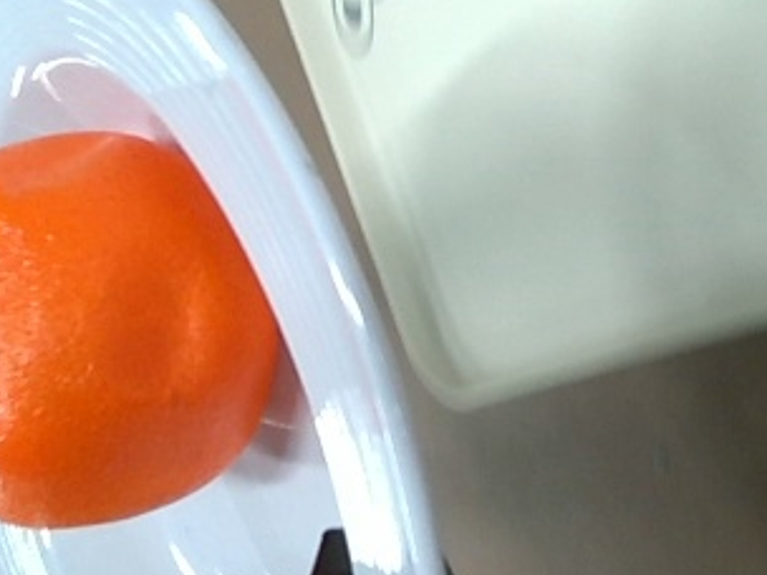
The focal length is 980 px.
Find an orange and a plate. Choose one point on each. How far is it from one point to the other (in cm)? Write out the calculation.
Orange: pixel (89, 334), depth: about 15.5 cm
Plate: pixel (61, 21), depth: about 17.1 cm
Offset in the image plane: about 5.4 cm
Depth offset = 17.1 - 15.5 = 1.6 cm
Straight-line distance = sqrt(offset in the image plane^2 + depth offset^2) = sqrt(5.4^2 + 1.6^2) = 5.6 cm
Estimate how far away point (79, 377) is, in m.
0.15
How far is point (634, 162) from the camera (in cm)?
29.6
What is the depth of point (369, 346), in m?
0.12
